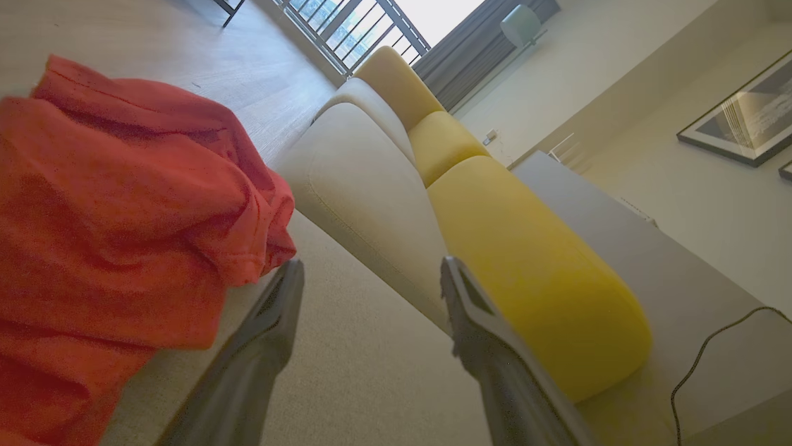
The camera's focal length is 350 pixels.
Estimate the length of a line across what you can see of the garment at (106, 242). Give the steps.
True span: about 17.0 cm
Edges: (106, 77), (106, 424)
Apparent span = 424 - 77 = 347 px
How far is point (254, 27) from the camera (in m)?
2.59
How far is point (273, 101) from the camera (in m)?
1.84
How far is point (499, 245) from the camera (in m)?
1.04
